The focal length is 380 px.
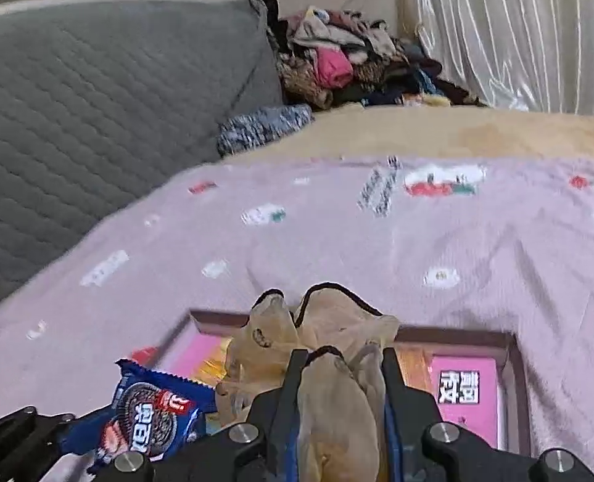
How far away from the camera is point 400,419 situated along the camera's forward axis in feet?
0.260

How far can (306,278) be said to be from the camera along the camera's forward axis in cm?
41.2

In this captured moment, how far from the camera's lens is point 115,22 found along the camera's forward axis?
84.9 cm

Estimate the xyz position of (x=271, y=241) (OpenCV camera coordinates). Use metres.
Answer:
(-0.035, 0.000, 0.509)

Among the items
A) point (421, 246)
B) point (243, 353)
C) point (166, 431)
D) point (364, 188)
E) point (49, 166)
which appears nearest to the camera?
point (243, 353)

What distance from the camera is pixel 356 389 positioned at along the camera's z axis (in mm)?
91

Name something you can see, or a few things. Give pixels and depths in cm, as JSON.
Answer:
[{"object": "beige sheer scrunchie", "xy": [337, 424], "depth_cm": 8.7}, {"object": "tray", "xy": [510, 387], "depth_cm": 23.2}, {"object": "grey quilted headboard", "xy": [41, 110], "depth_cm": 66.0}]

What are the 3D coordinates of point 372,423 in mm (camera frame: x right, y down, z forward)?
(18, 46, 86)

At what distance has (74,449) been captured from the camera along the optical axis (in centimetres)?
15.0

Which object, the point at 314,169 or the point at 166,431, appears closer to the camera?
the point at 166,431

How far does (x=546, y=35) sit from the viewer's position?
169.4 cm

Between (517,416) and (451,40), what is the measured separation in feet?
7.596

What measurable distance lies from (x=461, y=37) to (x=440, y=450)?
240.7 centimetres

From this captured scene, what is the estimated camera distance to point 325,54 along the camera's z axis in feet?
5.220

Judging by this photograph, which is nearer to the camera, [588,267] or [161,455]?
[161,455]

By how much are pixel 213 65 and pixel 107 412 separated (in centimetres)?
126.6

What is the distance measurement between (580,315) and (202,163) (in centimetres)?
107.0

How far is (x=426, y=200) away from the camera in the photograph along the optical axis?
0.545 metres
